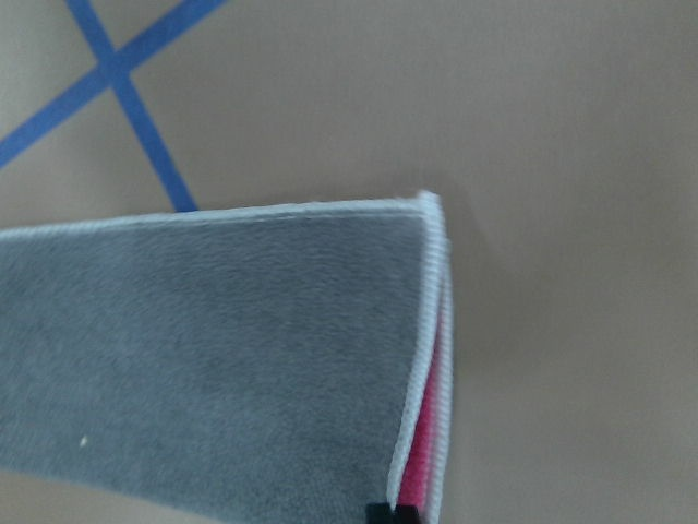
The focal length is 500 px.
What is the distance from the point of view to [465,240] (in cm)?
17.8

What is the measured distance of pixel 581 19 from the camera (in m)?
0.15

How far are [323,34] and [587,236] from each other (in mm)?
114

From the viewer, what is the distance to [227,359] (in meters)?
0.21

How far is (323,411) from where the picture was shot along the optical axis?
196 millimetres

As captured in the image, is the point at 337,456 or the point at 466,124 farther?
the point at 337,456

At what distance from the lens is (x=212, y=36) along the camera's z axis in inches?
7.40

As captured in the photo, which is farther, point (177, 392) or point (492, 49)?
point (177, 392)

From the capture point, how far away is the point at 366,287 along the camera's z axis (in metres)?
0.18

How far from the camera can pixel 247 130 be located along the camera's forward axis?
0.19 meters

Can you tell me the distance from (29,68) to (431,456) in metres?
0.23

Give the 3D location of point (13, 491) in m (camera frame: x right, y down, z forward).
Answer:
(-0.184, 0.127, 0.274)

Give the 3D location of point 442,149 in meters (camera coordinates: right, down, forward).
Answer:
(0.032, -0.038, 0.174)

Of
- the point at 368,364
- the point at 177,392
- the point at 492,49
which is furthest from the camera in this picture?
the point at 177,392

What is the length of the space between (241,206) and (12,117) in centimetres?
11.7

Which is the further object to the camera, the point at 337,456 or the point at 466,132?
the point at 337,456

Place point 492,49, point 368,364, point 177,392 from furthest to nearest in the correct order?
1. point 177,392
2. point 368,364
3. point 492,49

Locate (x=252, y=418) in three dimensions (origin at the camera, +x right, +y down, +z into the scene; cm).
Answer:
(-4.0, 6.5, 20.7)

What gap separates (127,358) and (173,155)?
92 mm

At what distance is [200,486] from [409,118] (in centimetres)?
17.8

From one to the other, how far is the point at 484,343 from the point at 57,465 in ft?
0.71

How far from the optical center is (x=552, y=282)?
173mm

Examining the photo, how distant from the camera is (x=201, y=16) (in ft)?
0.62
